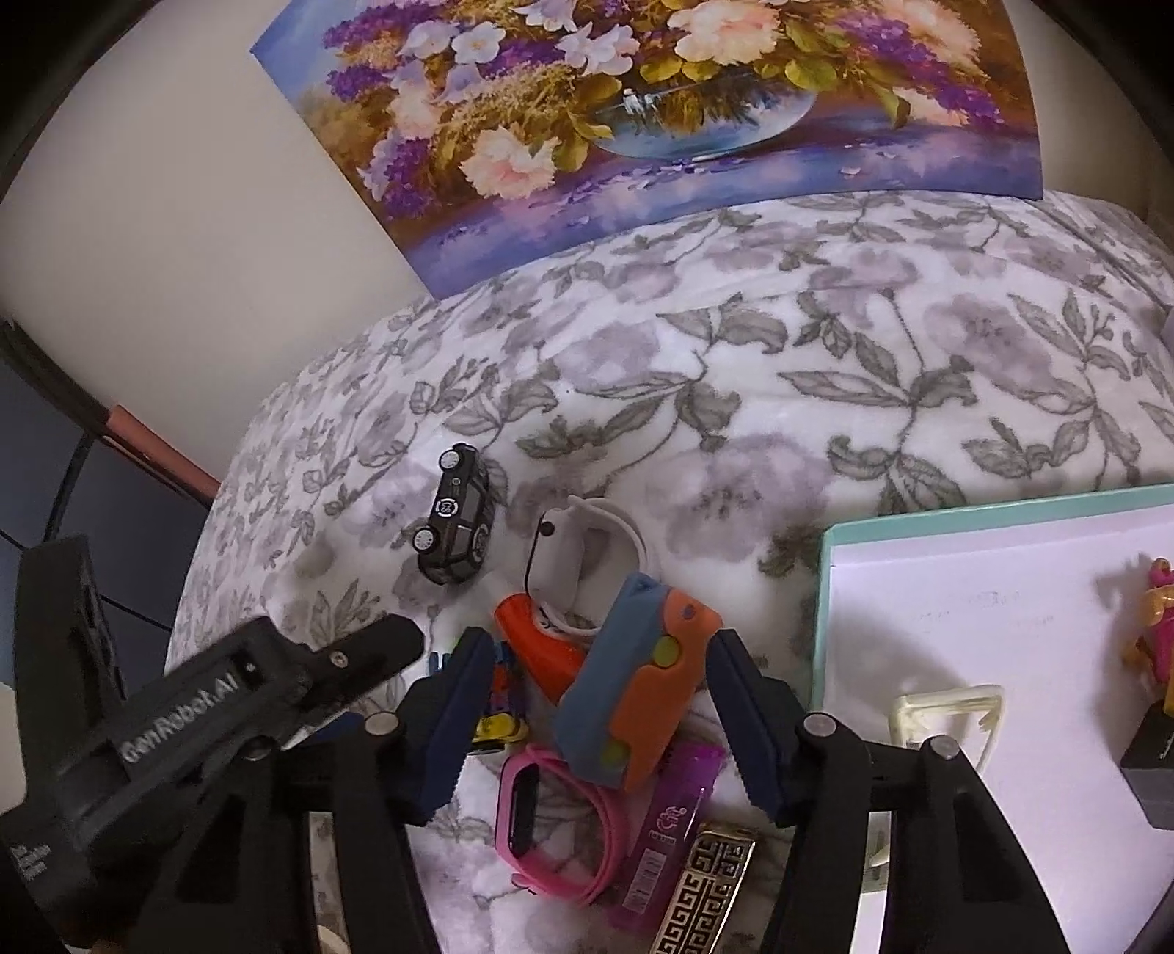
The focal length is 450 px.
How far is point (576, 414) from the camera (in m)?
0.24
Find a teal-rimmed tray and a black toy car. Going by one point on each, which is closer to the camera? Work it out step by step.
Teal-rimmed tray: at (825, 587), depth ≈ 12.0 cm
Black toy car: at (456, 514), depth ≈ 20.8 cm
Depths: 12.0 < 20.8
Closer to the camera: teal-rimmed tray
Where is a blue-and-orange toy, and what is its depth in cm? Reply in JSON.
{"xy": [630, 690], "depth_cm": 13.2}
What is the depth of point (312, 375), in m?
0.52
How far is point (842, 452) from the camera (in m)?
0.16
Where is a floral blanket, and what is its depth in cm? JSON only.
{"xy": [771, 382], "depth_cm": 19.2}
